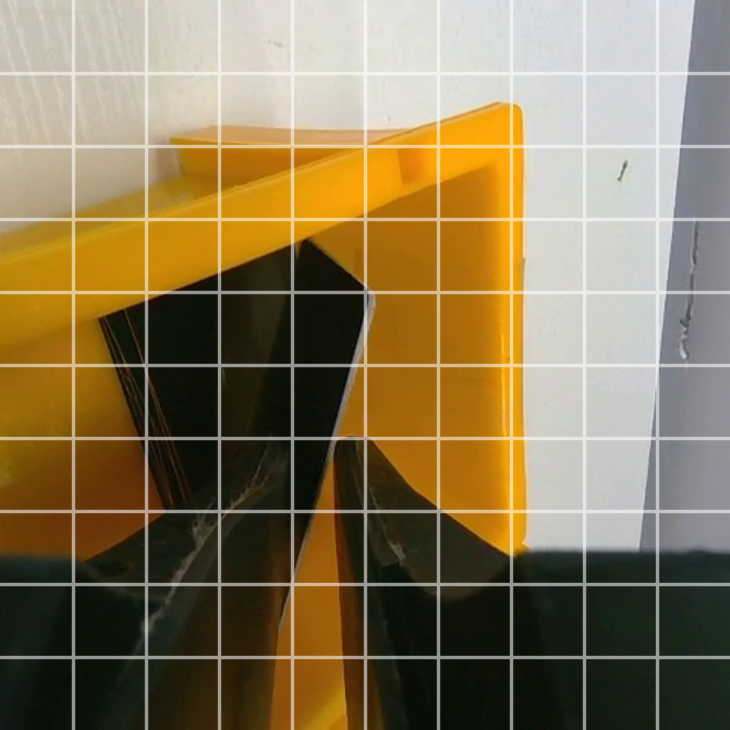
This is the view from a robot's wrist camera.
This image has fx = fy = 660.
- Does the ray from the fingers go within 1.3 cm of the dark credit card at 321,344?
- Nope.
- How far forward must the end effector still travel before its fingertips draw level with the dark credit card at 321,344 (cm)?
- 0.6 cm forward.
